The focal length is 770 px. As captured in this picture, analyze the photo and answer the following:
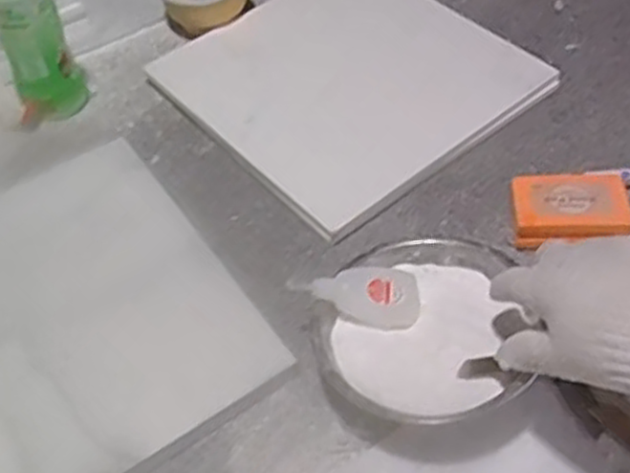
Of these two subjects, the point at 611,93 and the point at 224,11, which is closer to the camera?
the point at 611,93

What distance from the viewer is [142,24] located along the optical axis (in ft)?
2.91

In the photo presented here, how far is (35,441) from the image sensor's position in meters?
0.54

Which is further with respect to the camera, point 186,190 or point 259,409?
point 186,190

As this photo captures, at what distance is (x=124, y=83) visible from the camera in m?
0.80

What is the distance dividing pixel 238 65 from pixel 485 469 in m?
0.47

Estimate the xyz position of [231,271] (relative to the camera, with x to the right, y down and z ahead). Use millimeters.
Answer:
(-70, 29, 647)

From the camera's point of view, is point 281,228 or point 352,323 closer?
point 352,323

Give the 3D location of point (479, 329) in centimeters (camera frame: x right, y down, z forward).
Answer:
(11.9, 6.7, 55.6)

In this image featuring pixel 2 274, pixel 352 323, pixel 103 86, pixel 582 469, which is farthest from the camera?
pixel 103 86

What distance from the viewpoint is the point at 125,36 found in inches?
33.69

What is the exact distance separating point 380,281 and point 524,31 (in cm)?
40.3

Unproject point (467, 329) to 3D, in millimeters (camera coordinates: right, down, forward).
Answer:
(110, 67, 558)

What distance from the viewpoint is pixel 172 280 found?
60.9 cm

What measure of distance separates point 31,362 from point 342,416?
23.4 cm

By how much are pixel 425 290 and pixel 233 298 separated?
0.487ft

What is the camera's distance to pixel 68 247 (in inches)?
24.80

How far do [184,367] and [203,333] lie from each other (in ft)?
0.09

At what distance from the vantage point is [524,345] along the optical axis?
465 millimetres

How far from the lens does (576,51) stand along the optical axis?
0.80 m

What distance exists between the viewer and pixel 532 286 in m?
0.45

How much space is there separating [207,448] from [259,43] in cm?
43.5

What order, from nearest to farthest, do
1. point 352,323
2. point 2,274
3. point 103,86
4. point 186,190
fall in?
point 352,323 → point 2,274 → point 186,190 → point 103,86
